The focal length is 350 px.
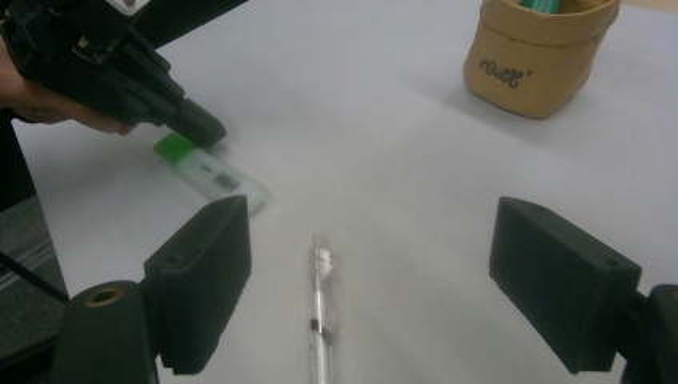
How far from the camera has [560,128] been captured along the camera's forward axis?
0.243m

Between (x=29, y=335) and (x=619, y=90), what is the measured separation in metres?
1.331

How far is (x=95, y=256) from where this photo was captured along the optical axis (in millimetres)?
246

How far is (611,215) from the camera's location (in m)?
0.196

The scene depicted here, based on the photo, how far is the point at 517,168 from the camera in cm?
22.8

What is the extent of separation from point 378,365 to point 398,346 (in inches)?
0.55

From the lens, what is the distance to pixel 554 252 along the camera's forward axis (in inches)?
3.00

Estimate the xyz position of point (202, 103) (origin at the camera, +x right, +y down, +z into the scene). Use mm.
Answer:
(-135, -88, 344)

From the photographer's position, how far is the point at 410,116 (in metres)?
0.279

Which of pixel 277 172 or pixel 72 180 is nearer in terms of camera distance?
pixel 277 172

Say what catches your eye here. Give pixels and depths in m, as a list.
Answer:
- pen (320, 320): 0.187 m
- case (216, 178): 0.272 m

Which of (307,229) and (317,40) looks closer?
(307,229)

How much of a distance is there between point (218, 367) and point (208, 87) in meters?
0.278

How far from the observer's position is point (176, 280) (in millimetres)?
63

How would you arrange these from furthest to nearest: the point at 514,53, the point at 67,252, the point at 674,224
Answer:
the point at 67,252 → the point at 514,53 → the point at 674,224

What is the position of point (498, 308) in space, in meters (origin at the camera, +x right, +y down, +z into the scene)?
(0.081, 0.059, 0.177)

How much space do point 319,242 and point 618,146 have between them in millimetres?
204

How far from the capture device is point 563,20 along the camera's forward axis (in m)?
0.195
